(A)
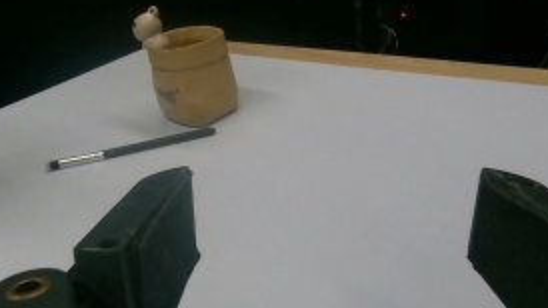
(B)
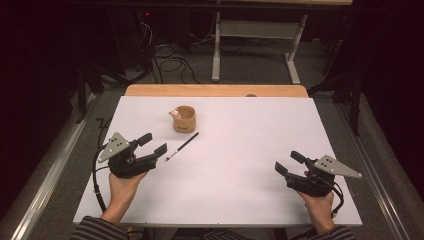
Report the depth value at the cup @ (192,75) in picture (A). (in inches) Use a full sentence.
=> The estimated depth of the cup @ (192,75) in picture (A) from the camera is 15.3 in.
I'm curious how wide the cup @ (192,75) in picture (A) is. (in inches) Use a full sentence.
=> The cup @ (192,75) in picture (A) is roughly 2.9 in across.
